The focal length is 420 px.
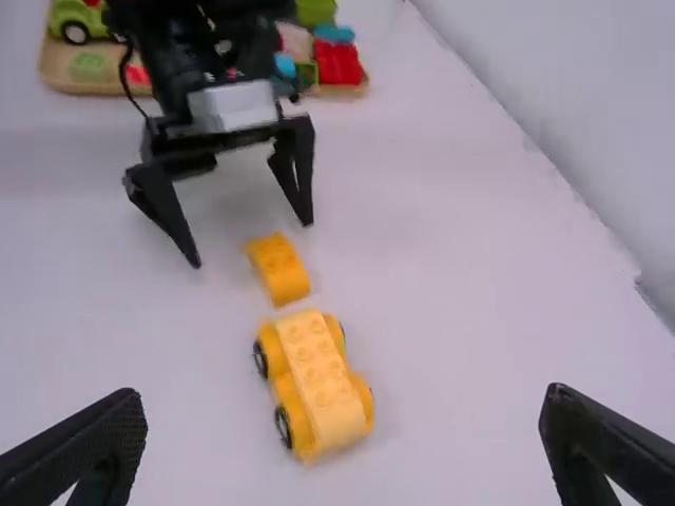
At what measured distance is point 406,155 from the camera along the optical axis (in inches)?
18.91

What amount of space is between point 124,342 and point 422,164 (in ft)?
1.155

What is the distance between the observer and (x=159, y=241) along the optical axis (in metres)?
0.340

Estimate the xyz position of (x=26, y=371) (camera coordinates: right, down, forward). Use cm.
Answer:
(-19.9, 7.2, 26.0)

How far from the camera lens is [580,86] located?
512 millimetres

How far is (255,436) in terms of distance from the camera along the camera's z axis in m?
0.264

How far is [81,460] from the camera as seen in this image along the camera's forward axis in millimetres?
73

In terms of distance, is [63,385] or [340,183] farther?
[340,183]

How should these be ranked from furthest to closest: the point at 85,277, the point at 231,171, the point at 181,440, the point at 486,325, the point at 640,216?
1. the point at 640,216
2. the point at 231,171
3. the point at 486,325
4. the point at 85,277
5. the point at 181,440

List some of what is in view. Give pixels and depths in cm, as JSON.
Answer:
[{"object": "block", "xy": [280, 269], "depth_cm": 32.2}]

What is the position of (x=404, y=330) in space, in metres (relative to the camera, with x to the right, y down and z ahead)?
(0.053, 0.059, 0.336)

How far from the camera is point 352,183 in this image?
1.416 feet

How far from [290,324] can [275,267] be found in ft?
0.209

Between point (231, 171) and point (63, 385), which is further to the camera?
point (231, 171)

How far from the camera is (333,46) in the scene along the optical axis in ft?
1.803

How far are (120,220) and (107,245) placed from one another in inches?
1.06

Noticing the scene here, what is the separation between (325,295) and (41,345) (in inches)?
7.90

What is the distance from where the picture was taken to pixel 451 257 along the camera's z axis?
0.397 metres
